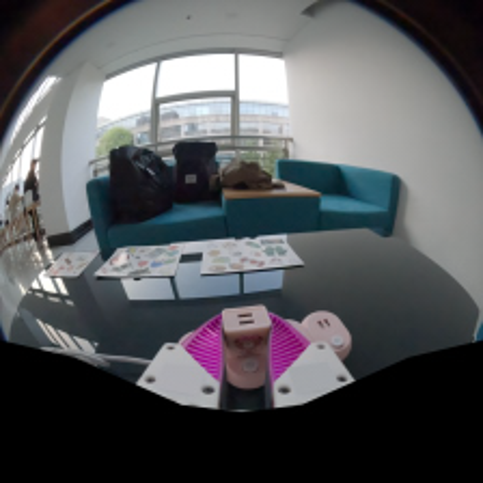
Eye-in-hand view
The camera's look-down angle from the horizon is 24°.
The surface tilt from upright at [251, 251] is 89°.
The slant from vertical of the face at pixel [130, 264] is 90°.
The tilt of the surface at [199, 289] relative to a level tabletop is 0°.
